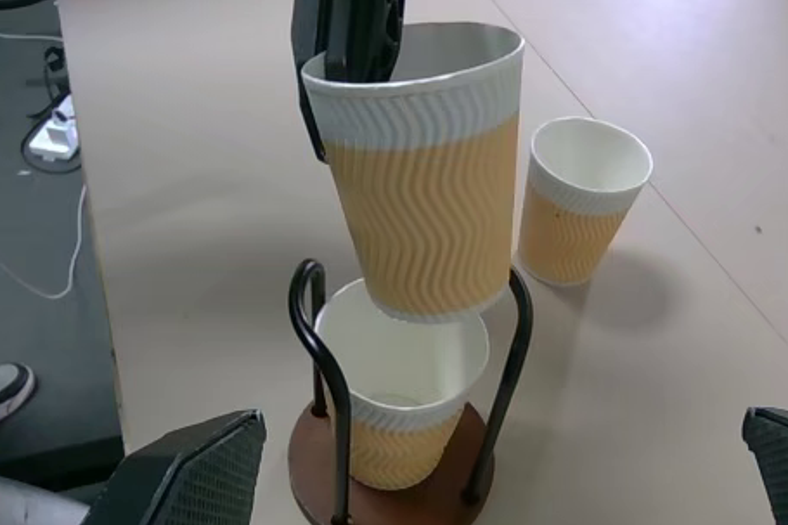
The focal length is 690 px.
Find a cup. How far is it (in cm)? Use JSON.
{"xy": [589, 170], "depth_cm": 42.0}
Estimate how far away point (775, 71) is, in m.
0.650
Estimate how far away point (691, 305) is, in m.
0.443
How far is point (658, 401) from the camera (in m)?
0.393
